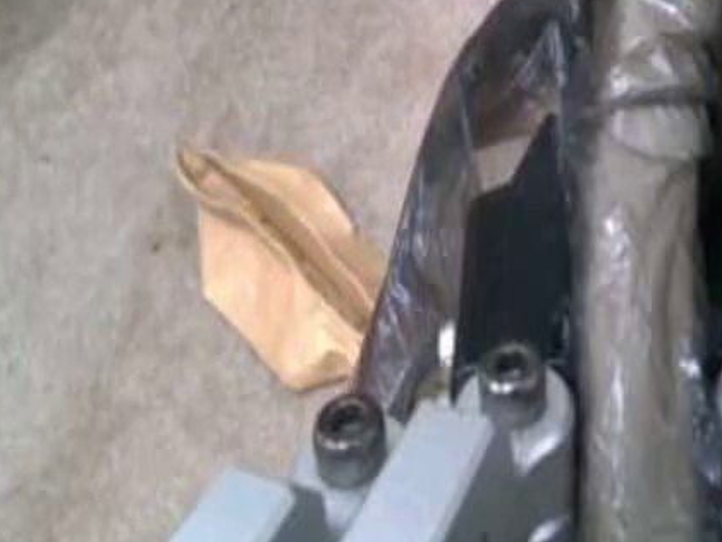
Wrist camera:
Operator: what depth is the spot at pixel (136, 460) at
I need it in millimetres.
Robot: ~615 millimetres
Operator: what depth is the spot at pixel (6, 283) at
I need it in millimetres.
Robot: ~731 millimetres
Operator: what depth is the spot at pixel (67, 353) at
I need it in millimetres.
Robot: ~684 millimetres
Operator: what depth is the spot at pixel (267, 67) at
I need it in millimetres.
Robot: ~777 millimetres
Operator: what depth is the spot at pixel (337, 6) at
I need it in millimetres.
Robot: ~788 millimetres
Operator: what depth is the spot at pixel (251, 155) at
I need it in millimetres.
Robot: ~735 millimetres
